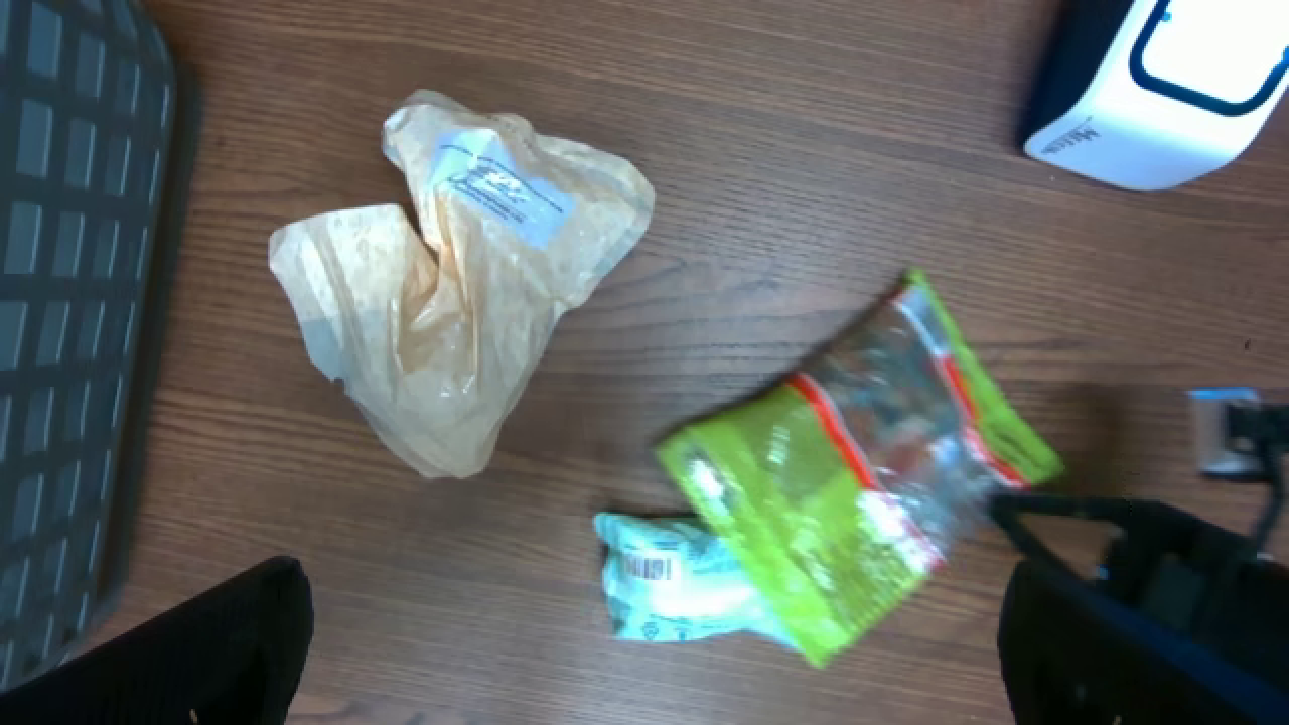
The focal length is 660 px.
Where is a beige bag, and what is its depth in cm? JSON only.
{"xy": [427, 313], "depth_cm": 30.4}
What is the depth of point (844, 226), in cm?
37.5
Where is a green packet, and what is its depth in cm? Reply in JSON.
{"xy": [838, 474], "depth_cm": 34.8}
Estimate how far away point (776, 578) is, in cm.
34.1
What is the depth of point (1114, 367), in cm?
39.1
